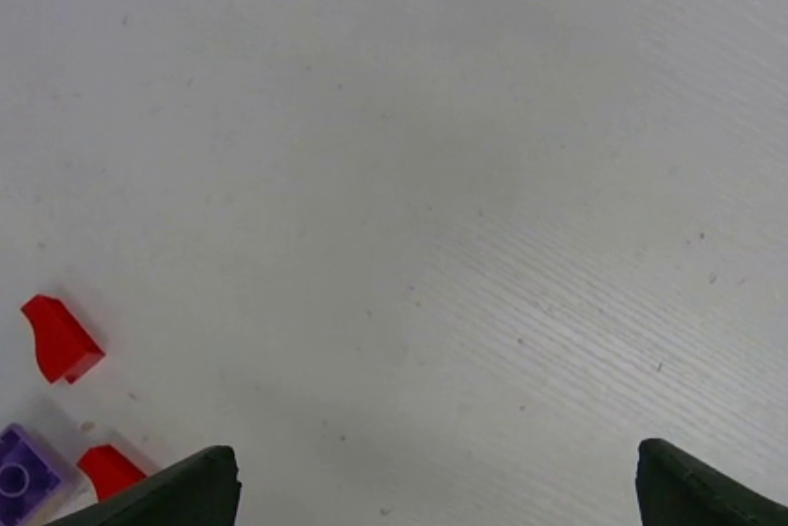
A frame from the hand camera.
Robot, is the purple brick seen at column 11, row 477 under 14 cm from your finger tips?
no

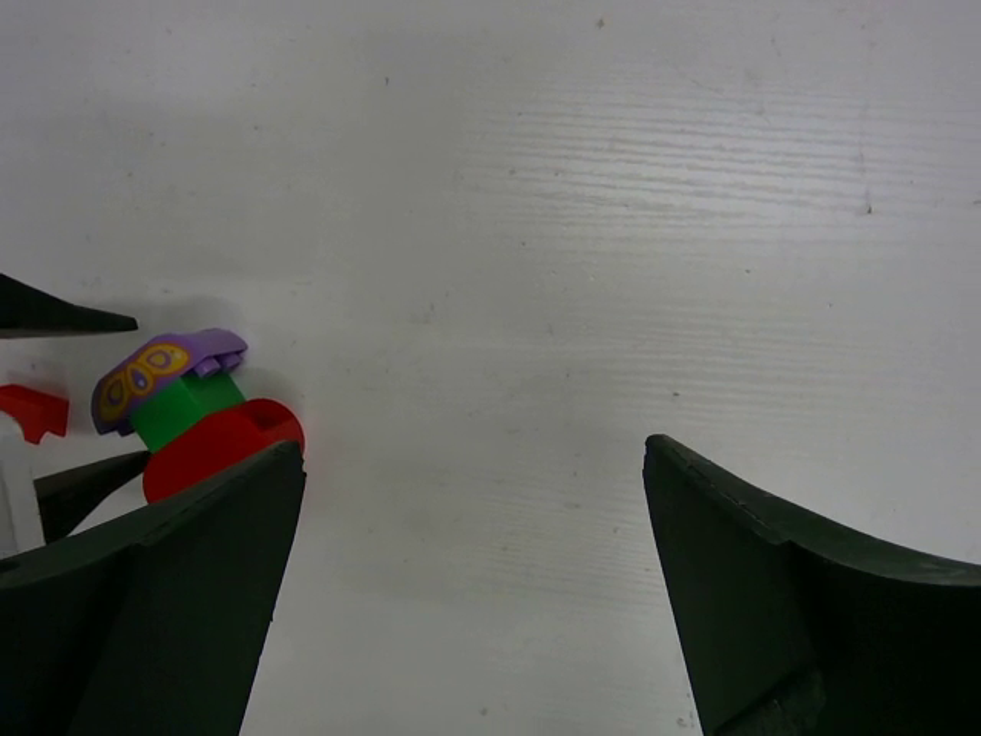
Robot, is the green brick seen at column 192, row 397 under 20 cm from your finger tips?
yes

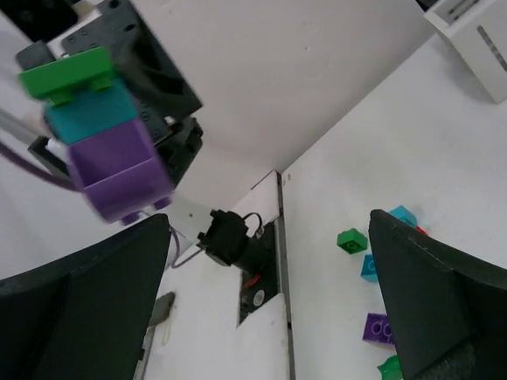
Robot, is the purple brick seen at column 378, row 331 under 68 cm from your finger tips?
yes

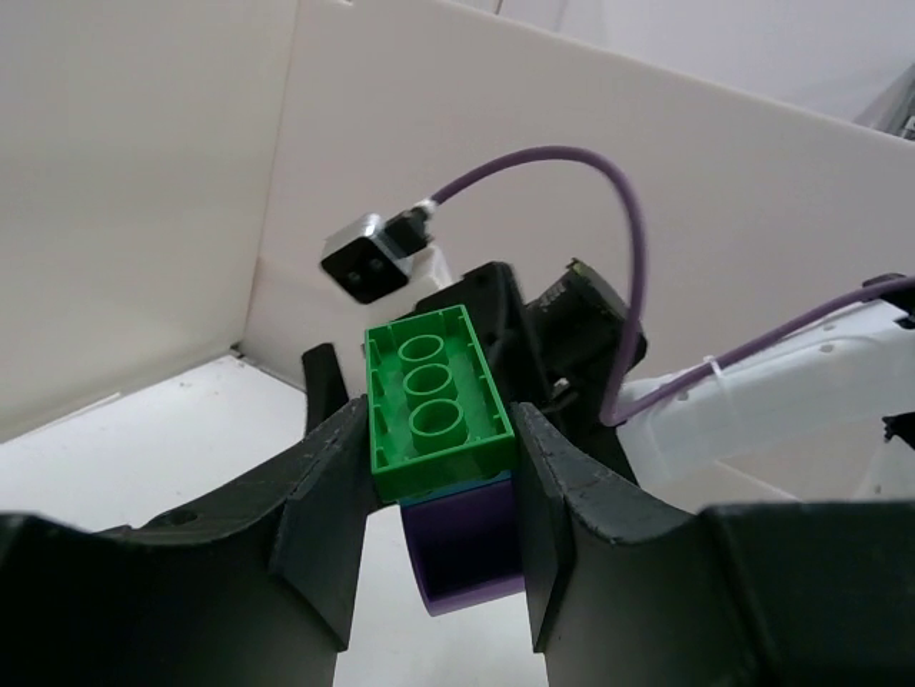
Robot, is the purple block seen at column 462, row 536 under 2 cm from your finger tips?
no

